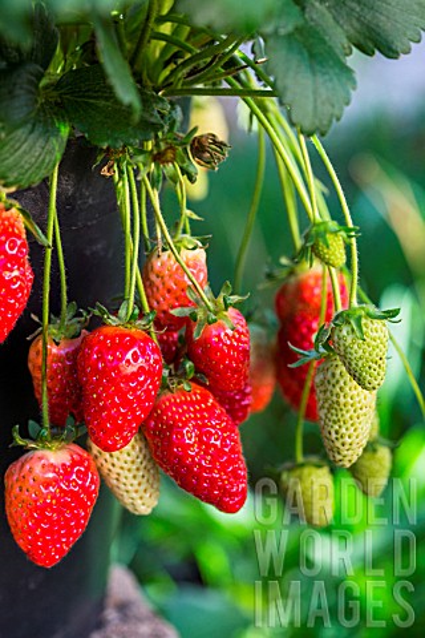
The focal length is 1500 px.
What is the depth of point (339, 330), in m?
0.55
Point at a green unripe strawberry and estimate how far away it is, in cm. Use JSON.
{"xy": [343, 412], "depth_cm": 56.0}
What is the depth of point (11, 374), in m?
0.58
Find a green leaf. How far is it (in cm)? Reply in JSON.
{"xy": [311, 75], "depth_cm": 47.6}
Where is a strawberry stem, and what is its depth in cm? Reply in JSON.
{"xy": [47, 302], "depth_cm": 53.6}
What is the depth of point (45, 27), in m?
0.50
